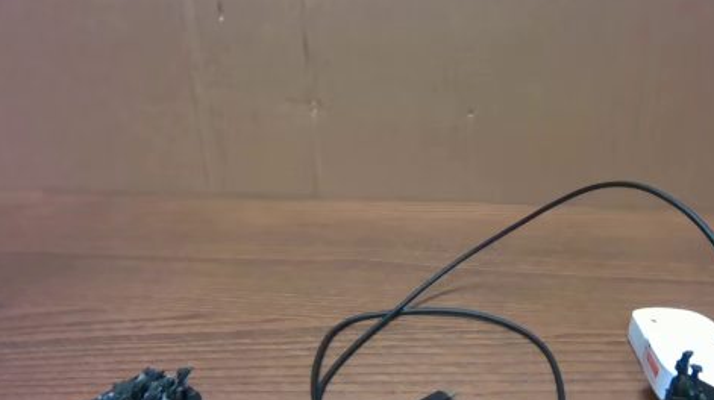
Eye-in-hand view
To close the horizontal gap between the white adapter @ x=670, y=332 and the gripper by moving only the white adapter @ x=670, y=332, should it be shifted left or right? left
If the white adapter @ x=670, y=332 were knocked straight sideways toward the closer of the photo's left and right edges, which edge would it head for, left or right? right
